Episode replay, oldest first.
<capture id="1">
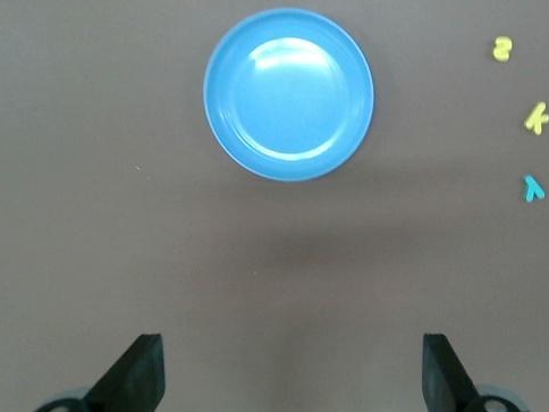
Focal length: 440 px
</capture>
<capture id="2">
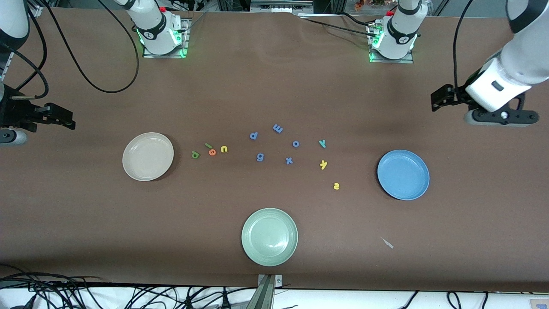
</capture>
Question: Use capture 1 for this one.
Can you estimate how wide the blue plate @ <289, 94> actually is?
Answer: 198 millimeters

